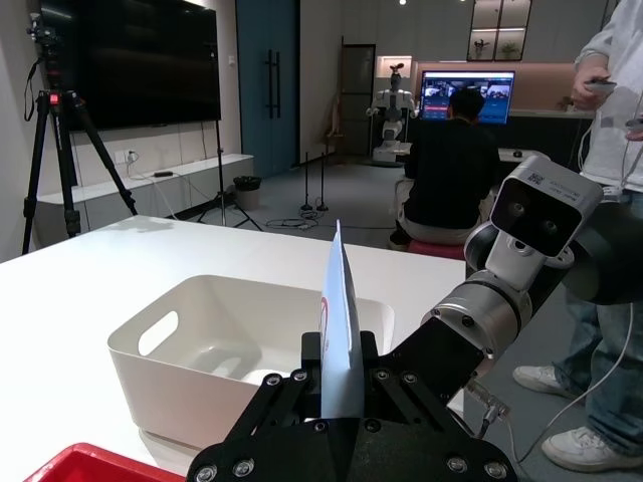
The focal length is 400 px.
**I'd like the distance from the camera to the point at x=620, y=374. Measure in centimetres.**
106.7

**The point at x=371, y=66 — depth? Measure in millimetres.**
5479

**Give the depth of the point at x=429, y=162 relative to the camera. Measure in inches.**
74.9

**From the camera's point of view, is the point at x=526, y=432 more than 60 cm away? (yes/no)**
Yes.

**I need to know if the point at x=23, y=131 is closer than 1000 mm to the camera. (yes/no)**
No.

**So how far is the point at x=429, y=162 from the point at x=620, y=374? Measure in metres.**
1.163

